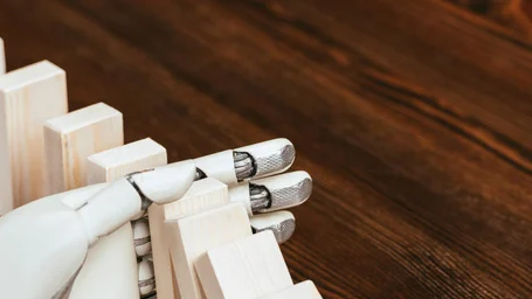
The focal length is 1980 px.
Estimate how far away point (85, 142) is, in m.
0.861
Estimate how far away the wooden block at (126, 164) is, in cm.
83.6
